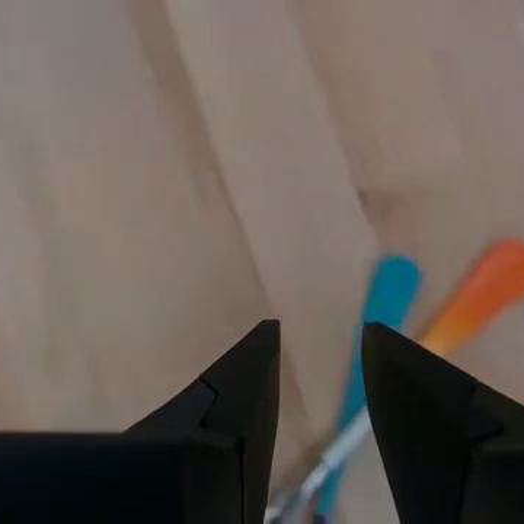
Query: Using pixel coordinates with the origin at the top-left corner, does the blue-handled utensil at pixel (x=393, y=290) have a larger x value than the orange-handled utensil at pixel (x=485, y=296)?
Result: no
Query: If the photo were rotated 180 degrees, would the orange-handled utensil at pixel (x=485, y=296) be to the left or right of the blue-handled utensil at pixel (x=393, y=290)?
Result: left
